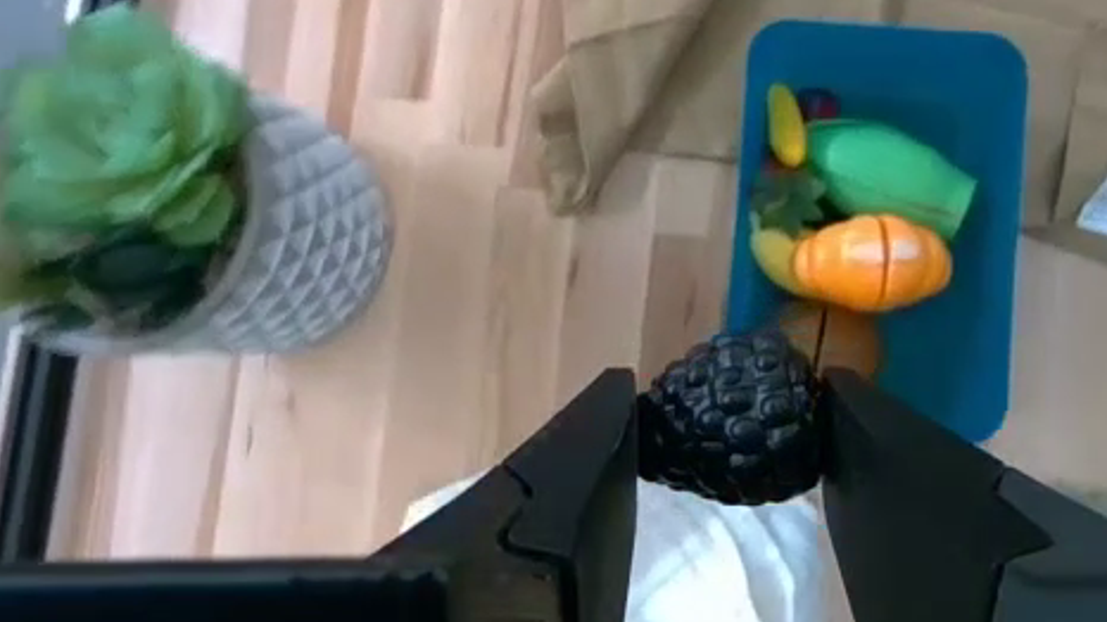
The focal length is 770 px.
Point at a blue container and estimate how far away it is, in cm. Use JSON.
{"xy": [937, 81], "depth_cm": 37.8}
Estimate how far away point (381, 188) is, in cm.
42.9
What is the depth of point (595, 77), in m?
0.410
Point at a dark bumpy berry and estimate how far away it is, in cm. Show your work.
Position in the image: (730, 438)
Endpoints: (730, 335), (730, 502)
Span in pixels = 502 - 335 = 167 px
Actual span ~ 2.2 cm
Distance from the camera = focal length * actual span / span in pixels = 770 * 2.2 / 167 = 10.1 cm
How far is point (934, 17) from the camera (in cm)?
41.7
